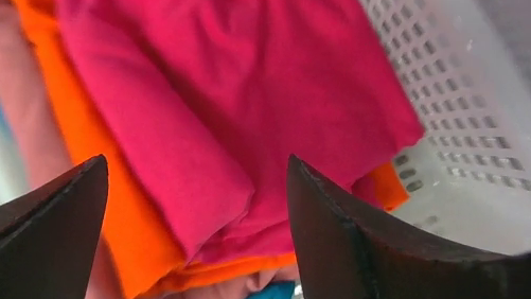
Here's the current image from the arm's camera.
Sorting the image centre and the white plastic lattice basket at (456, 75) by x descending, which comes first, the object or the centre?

the object

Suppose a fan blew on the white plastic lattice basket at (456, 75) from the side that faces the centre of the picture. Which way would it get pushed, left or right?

right

